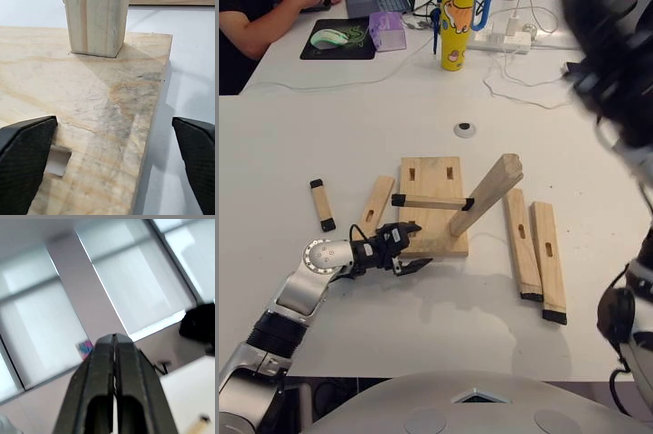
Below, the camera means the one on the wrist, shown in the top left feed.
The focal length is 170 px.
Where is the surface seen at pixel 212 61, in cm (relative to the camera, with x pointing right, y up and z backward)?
(9.5, 4.1, -14.9)

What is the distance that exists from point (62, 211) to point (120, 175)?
3.0cm

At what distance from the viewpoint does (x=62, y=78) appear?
0.122 metres

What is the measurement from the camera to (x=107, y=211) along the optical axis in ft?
0.238

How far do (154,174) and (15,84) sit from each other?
0.114 metres

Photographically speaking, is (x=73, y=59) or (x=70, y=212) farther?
(x=73, y=59)

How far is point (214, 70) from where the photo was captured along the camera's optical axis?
0.466 ft

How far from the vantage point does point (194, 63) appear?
0.491 feet

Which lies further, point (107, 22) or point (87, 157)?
point (107, 22)

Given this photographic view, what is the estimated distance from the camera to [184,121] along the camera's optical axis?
8.0cm

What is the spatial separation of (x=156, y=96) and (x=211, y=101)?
0.050 meters

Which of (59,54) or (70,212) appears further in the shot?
(59,54)

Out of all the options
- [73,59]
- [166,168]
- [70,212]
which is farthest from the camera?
[73,59]

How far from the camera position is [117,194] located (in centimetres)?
7.6

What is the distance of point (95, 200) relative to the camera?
7.6 centimetres

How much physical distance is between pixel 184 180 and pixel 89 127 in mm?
63

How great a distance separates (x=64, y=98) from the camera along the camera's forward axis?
0.110m

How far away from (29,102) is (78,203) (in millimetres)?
70

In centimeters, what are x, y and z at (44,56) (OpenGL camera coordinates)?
(-5.2, 4.2, -14.1)

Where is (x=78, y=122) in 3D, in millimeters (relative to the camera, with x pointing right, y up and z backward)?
(-17, -9, -102)

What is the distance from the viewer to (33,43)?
155mm

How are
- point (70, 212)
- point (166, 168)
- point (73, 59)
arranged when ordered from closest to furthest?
point (70, 212) < point (166, 168) < point (73, 59)
